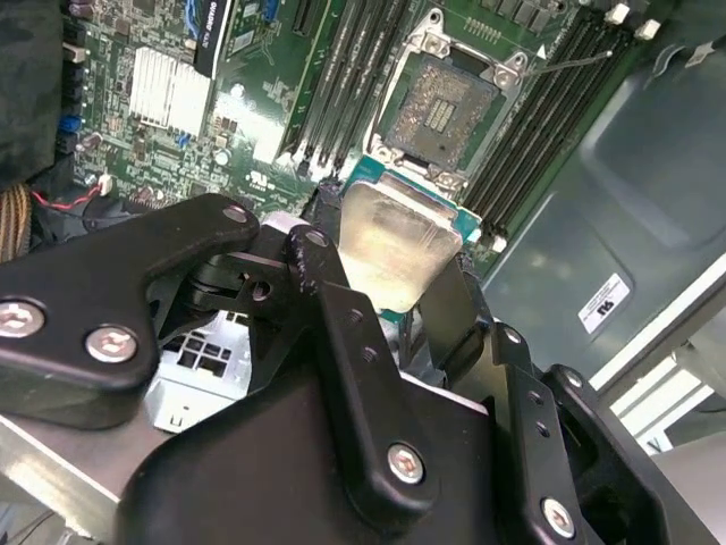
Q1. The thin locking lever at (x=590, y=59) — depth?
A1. 25.5 cm

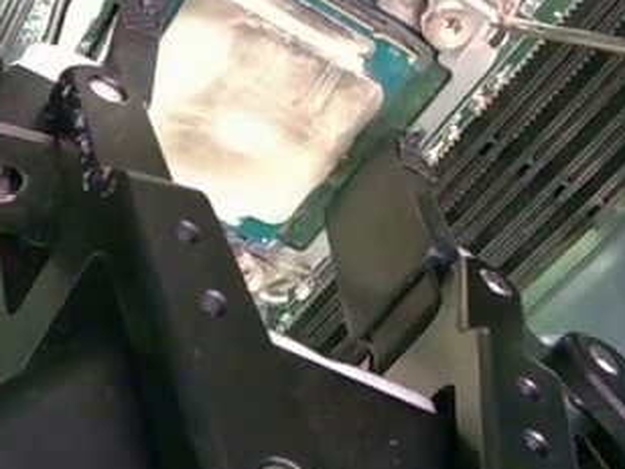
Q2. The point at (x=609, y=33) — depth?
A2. 15.7 cm

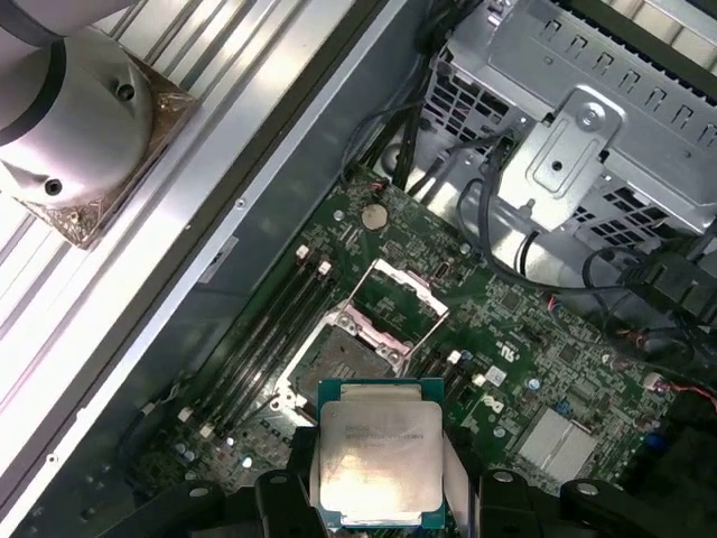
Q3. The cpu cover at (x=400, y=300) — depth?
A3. 34.1 cm

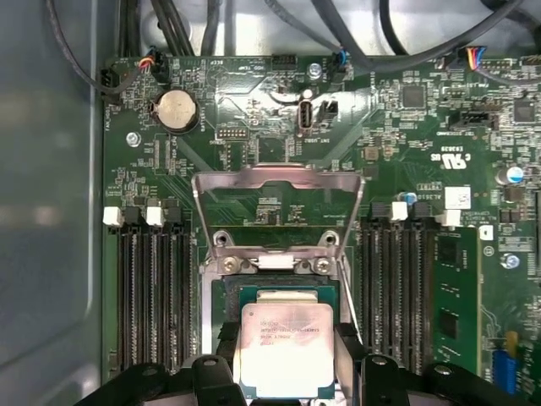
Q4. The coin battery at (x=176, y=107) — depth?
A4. 16.9 cm

